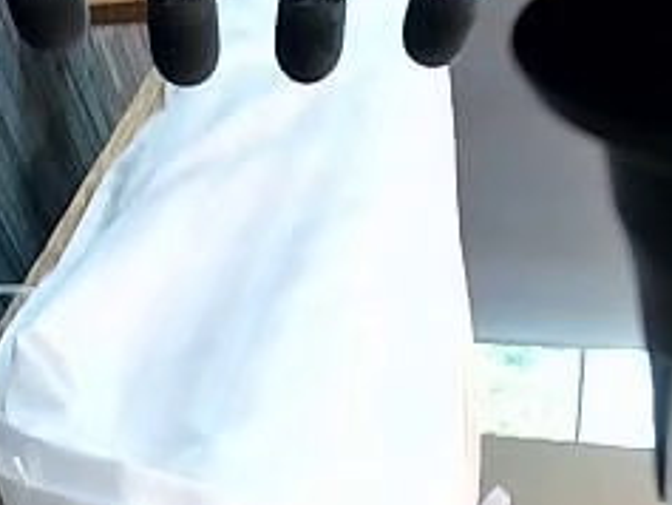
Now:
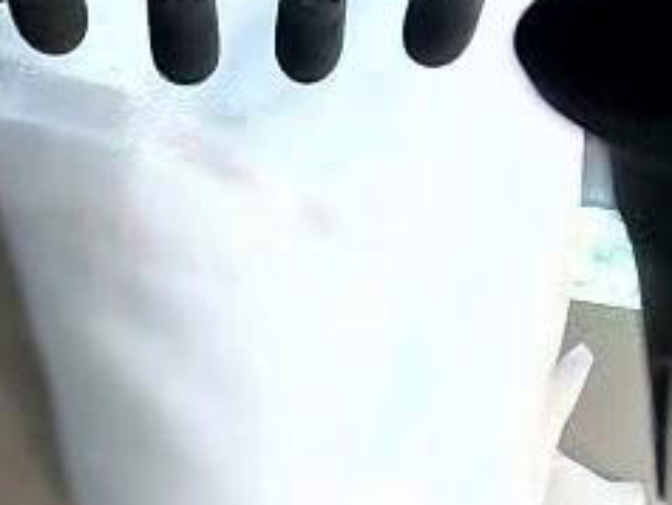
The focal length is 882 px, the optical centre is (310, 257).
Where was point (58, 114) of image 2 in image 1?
[73, 485]
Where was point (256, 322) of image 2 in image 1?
out of view
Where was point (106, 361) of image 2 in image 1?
out of view
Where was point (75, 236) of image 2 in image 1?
out of view
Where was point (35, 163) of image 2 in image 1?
out of view
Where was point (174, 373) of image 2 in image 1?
out of view
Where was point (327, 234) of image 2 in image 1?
out of view
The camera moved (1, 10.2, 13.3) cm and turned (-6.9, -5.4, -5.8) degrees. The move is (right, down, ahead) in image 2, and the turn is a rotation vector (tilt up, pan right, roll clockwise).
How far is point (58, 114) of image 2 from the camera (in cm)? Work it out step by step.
In image 1: (73, 485)
Lens distortion: small
Corrected for the turn = (73, 485) rotated by (6.9, 5.4, 5.8) degrees = (149, 351)
Shift in y = 351 − 114 = 237 px
Pixels from centre = 351 − 257 = 94 px
Depth = (focal length × move down − pixels from centre × move ahead) / shift = (882 × 10.2 − 94 × 13.3) / 237 = (8996.4 − 1250.2) / 237 = 7746.2 / 237 = 32.7 cm
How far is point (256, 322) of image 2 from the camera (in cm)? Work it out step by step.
In image 1: out of view, so can't triangulate
Depth ≈ 31.0 cm
